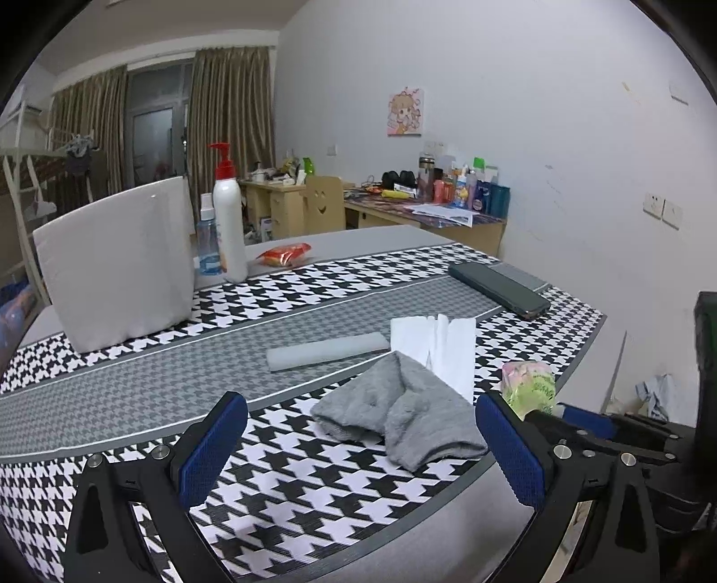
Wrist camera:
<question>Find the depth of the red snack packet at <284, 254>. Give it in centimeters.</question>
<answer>40.7</answer>
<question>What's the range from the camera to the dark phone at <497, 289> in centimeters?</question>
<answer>35.1</answer>
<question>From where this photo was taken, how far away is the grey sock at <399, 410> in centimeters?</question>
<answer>16.0</answer>
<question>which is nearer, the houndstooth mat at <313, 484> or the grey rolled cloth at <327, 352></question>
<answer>houndstooth mat</answer>
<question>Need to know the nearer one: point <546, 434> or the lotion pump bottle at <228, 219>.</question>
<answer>point <546, 434></answer>
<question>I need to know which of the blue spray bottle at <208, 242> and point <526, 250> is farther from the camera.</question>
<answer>point <526, 250></answer>
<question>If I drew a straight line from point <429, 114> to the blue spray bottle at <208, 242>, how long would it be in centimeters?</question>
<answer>140.9</answer>
